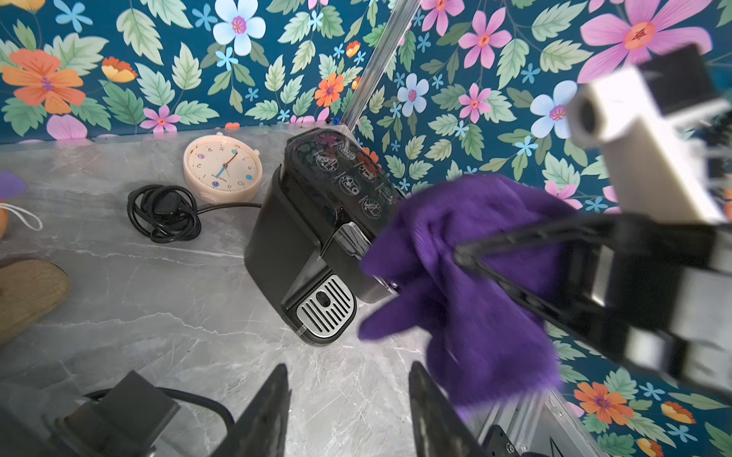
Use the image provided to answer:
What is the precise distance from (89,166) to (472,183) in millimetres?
523

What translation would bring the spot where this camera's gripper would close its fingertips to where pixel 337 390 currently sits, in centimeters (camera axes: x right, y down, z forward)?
(-2.4, 17.7, 28.9)

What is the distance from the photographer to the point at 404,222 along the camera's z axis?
16.1cm

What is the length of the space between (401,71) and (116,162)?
604 mm

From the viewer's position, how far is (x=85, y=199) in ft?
1.177

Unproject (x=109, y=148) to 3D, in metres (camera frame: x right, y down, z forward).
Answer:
(-0.390, -0.123, 0.408)

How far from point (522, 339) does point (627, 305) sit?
0.151 ft

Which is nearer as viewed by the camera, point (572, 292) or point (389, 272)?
point (572, 292)

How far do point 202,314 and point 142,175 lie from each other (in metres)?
0.238

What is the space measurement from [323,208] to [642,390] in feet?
2.326

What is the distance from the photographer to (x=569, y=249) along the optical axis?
13.4cm

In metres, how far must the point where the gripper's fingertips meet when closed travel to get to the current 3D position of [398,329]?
0.078

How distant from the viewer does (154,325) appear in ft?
1.066

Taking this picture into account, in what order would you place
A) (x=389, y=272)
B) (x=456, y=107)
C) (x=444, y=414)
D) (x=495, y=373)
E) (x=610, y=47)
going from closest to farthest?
(x=444, y=414) → (x=495, y=373) → (x=389, y=272) → (x=610, y=47) → (x=456, y=107)

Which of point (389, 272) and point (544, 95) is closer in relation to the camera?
point (389, 272)

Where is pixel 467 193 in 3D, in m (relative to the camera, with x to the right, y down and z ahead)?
(0.065, -0.019, 0.146)

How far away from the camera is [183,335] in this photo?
333 millimetres

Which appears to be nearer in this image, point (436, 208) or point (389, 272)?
point (436, 208)

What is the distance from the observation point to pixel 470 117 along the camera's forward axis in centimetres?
55.4

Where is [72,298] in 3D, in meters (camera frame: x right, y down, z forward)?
(-0.333, 0.076, 0.302)

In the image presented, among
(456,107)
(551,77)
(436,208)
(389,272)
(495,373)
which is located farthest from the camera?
(456,107)

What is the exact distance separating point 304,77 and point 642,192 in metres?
0.599

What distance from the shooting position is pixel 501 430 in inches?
18.55

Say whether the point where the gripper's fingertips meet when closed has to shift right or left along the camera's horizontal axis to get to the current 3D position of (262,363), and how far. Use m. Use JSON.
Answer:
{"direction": "left", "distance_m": 0.128}

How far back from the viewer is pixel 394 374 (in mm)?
439

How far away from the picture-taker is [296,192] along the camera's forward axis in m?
0.262

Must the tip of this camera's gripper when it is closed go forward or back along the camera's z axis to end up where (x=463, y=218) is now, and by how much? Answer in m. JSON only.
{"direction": "forward", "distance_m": 0.047}
